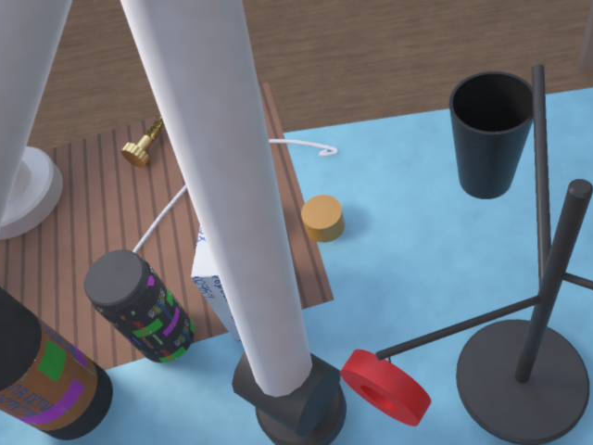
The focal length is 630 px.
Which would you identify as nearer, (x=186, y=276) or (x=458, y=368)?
(x=458, y=368)

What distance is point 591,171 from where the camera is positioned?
75.6 cm

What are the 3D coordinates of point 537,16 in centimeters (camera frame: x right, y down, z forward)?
(86.3, -73.7, 223.9)

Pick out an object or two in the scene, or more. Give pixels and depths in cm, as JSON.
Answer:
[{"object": "bolt", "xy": [144, 144], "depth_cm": 88.6}, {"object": "cylinder", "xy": [323, 218], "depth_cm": 75.3}, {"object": "cup", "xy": [490, 112], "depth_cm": 60.1}]

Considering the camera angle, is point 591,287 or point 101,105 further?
point 101,105

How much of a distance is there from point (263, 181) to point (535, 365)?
0.409 meters

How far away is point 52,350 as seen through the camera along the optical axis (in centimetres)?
60.3

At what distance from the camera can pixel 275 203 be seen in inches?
15.09

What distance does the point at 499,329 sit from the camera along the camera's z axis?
656 millimetres

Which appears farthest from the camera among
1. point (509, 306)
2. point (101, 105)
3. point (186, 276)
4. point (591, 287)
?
point (101, 105)

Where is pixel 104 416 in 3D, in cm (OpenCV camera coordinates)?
(-21.2, 21.4, 70.0)

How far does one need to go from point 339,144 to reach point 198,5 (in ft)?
1.956

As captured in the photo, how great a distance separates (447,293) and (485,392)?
4.80 inches

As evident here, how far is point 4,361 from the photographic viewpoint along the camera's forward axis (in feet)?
1.790

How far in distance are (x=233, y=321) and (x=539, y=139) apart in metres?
0.356

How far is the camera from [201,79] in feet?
0.955

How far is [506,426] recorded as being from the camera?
60.3 centimetres

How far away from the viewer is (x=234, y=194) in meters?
0.352
